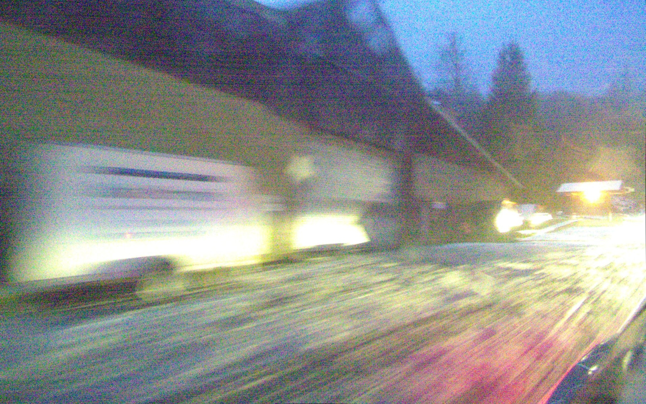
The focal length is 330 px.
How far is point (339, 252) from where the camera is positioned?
1129cm

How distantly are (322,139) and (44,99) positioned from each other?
7609mm

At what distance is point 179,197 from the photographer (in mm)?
5603

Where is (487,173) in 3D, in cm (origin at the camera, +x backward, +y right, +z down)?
(-2094, 1059, -145)

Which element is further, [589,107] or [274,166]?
[589,107]

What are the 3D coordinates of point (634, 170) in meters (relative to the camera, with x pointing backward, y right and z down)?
(-43.24, 40.83, -3.42)

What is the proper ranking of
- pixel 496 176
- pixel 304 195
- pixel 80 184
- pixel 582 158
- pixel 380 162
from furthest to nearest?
1. pixel 582 158
2. pixel 496 176
3. pixel 380 162
4. pixel 304 195
5. pixel 80 184

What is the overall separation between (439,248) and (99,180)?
10.9 m

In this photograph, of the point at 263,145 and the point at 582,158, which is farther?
the point at 582,158

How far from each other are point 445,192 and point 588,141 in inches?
1252

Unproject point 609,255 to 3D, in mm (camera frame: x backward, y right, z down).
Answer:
(-9158, 7971, 1519)

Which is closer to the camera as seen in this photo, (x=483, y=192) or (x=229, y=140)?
(x=229, y=140)

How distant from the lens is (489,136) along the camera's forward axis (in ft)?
101

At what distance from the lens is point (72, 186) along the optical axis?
4.65m

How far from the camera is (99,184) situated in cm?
486

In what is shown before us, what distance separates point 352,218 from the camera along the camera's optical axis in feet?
41.8

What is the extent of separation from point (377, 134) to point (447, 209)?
675cm

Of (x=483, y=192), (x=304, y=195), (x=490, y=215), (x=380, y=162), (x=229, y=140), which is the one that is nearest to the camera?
(x=229, y=140)

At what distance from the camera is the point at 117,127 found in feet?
22.2

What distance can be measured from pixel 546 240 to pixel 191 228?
46.0 feet

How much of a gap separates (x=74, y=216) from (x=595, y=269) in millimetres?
9790

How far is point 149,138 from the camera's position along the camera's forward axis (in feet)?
23.6

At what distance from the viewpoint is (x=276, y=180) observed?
955 cm
